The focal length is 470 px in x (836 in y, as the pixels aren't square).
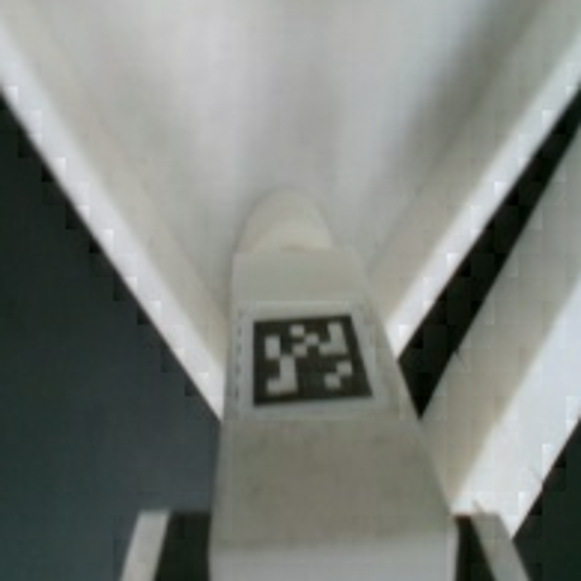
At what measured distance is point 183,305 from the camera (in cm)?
13.9

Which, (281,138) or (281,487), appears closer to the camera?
(281,487)

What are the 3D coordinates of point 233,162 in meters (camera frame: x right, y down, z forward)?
(-0.018, -0.023, 0.148)

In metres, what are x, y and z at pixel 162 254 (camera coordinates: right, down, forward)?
(-0.039, -0.006, 0.141)

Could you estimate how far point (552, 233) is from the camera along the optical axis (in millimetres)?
154

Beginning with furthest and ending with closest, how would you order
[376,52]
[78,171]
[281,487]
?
[376,52] → [78,171] → [281,487]

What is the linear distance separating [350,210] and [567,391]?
0.237 feet

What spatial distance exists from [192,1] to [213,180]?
3.0 centimetres

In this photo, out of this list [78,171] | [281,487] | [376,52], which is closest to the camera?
[281,487]

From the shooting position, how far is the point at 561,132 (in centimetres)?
15.9

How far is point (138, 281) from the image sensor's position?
0.134m

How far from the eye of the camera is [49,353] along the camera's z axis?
0.511 ft

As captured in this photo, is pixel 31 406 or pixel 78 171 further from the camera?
pixel 31 406

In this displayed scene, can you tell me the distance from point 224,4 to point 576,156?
11.7 centimetres

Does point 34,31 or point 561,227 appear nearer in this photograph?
point 34,31

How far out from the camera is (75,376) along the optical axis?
15.8cm

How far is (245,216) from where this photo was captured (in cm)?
15.2

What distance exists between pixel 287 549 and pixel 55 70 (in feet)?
0.365

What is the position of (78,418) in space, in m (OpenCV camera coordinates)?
(-0.073, 0.025, 0.161)

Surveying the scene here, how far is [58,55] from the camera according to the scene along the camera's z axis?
0.449ft

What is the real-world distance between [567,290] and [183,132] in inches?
4.66

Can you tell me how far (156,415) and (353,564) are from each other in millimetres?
116

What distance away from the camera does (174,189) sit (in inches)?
5.81
